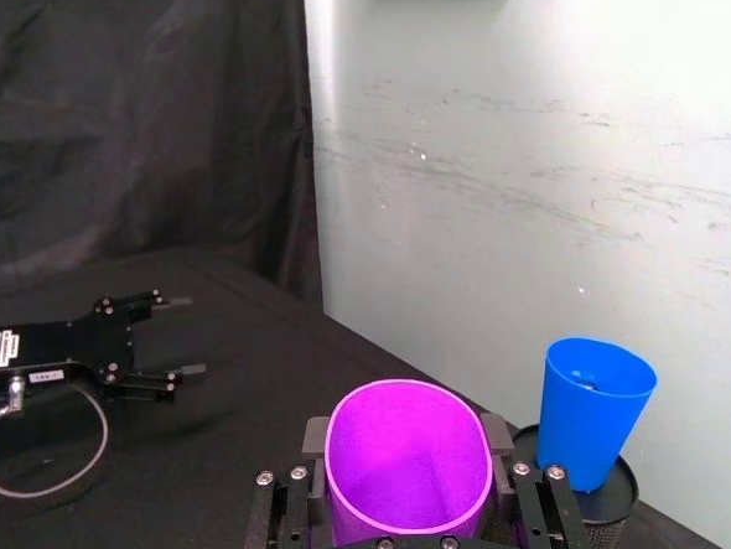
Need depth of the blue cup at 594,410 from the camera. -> 0.27 m
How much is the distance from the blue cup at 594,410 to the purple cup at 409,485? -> 0.15 m
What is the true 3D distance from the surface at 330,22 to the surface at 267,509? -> 0.97 m
